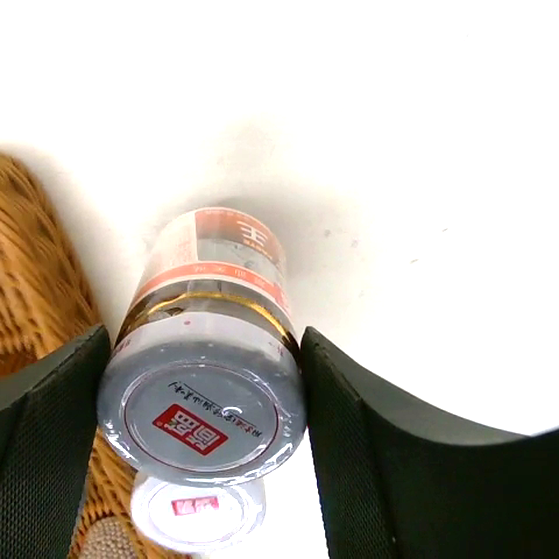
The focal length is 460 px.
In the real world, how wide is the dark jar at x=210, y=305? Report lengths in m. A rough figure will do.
0.05 meters
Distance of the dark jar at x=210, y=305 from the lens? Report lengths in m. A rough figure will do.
0.13 meters
